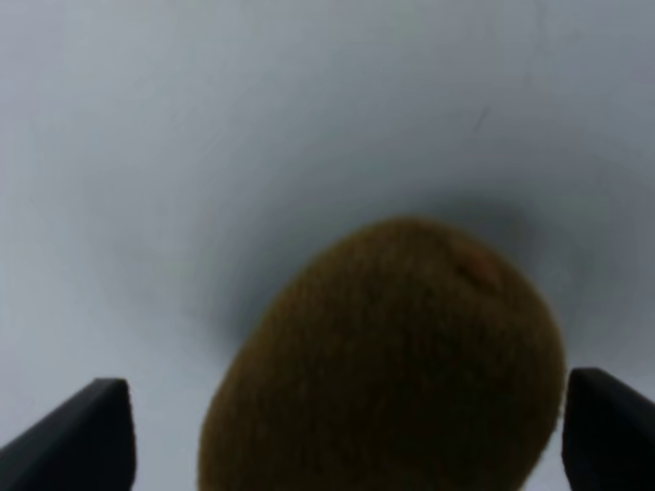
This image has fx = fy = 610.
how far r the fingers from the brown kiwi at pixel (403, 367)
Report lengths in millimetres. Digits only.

28

